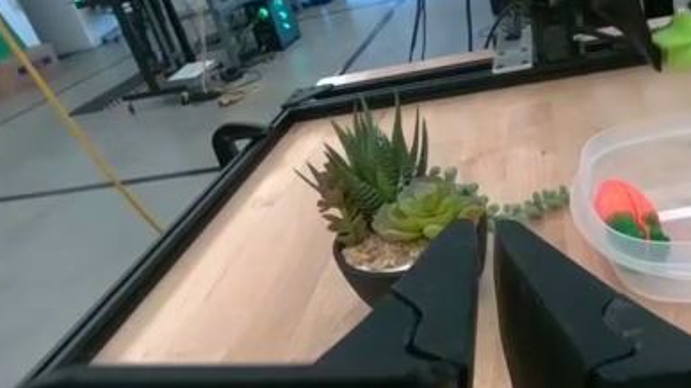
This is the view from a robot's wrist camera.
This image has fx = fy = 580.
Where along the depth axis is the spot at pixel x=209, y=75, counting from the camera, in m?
about 4.122 m
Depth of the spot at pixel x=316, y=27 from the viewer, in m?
about 4.844 m
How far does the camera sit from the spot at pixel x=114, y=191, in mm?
about 3052 mm
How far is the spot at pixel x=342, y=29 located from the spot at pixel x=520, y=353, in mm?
about 4586 mm
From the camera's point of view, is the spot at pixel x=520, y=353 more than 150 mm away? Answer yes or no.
no
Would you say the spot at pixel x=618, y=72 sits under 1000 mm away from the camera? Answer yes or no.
yes
